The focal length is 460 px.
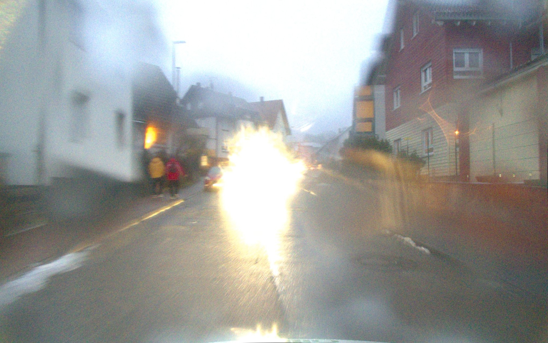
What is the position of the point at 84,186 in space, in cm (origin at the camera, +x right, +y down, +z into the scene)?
(-551, 49, 1310)

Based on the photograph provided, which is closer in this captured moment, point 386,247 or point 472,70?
point 386,247

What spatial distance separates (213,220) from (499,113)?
30.3 ft

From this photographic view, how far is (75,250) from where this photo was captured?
25.7 ft

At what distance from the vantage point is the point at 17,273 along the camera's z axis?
6.24 m

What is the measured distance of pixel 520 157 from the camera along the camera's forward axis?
13099 millimetres

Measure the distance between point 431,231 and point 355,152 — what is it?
15.7 m

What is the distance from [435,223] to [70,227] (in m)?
8.91

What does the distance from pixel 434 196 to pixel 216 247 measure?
27.7 feet

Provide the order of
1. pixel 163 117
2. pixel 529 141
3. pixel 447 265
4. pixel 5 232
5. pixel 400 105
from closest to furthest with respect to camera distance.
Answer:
pixel 447 265
pixel 5 232
pixel 529 141
pixel 400 105
pixel 163 117

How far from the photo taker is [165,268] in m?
6.87

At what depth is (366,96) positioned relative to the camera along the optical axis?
121ft

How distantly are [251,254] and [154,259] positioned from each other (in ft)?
5.41

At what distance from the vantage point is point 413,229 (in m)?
11.1

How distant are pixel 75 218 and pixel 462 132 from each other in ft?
41.9

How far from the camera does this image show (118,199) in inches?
622

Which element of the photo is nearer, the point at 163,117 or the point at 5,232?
the point at 5,232

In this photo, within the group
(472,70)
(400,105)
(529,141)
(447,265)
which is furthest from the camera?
(400,105)

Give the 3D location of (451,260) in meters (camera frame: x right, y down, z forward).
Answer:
(3.01, 1.52, 8.02)

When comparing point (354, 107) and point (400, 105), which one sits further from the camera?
point (354, 107)

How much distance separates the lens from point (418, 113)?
21.5 m

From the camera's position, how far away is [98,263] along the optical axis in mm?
7188

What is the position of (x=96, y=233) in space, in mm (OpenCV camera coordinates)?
(-3687, 1250, 9361)
